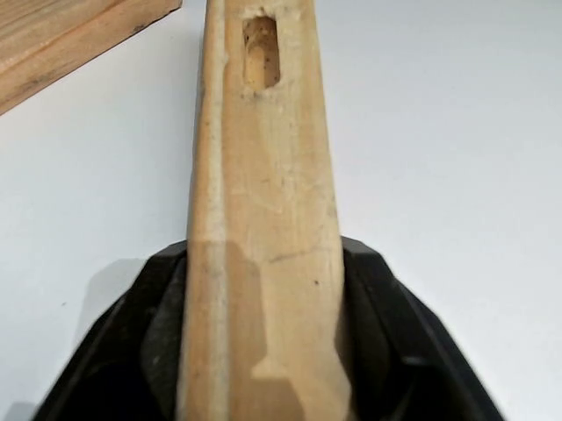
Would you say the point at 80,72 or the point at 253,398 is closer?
the point at 253,398

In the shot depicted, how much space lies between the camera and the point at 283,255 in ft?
0.241

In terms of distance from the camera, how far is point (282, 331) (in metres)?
0.067

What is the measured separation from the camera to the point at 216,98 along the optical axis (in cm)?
9.1

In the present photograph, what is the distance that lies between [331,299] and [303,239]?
1.8cm

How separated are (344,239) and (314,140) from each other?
0.034m

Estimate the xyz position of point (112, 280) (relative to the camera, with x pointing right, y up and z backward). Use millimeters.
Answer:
(-63, -21, -103)

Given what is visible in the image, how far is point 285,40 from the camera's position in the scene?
0.100 meters

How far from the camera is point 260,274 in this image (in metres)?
0.072

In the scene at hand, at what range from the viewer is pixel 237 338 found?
0.218 feet

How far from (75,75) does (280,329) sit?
0.649ft

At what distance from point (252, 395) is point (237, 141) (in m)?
0.071

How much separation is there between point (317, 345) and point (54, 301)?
99 millimetres

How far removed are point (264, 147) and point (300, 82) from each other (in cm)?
3.0

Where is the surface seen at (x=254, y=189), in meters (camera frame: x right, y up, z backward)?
(-0.007, 0.011, -0.080)

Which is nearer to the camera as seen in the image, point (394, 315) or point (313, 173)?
point (394, 315)

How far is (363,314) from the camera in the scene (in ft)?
0.208

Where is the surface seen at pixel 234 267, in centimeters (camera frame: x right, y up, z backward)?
(-1.1, -1.2, -7.2)

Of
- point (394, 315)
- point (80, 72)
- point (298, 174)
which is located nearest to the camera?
point (394, 315)

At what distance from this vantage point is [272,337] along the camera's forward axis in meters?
0.067

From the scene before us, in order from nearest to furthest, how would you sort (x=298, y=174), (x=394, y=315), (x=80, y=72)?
1. (x=394, y=315)
2. (x=298, y=174)
3. (x=80, y=72)

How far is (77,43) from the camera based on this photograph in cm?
15.9
